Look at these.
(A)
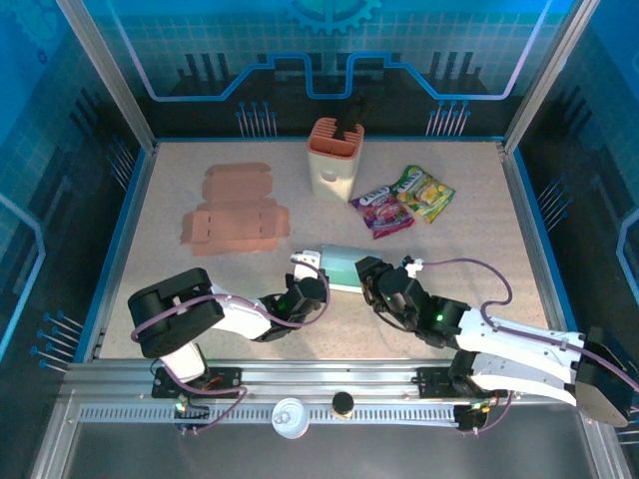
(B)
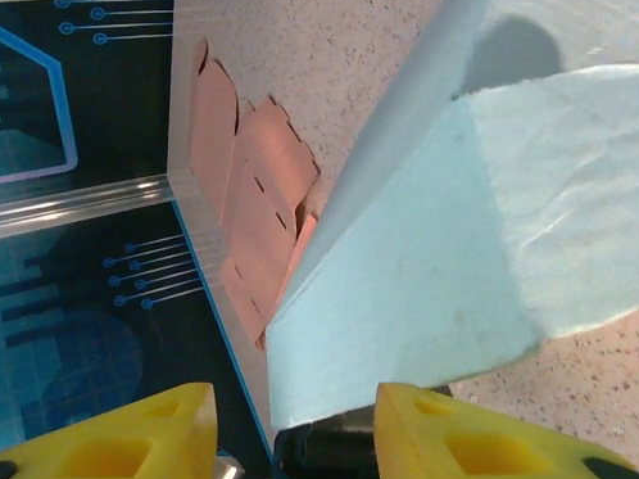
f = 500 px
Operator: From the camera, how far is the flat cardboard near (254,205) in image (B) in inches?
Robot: 19 in
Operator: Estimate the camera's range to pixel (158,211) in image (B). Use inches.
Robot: 36 in
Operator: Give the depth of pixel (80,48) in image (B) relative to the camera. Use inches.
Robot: 25 in
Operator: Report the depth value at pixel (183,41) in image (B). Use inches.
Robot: 24 in
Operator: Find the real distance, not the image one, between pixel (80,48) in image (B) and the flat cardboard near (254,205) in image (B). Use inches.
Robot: 14 in
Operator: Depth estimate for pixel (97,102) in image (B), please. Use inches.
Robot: 28 in
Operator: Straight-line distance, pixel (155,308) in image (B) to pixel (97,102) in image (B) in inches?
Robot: 13 in
